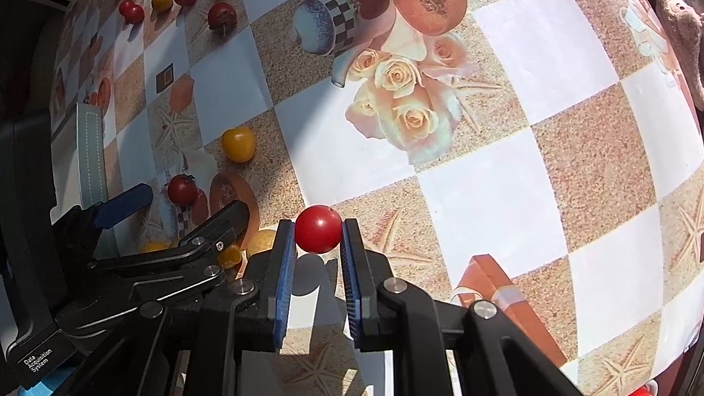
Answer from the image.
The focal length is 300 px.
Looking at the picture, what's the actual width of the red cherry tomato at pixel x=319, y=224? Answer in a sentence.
My estimate is 18 mm.
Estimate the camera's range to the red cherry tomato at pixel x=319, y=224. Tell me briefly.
Roughly 111 mm.
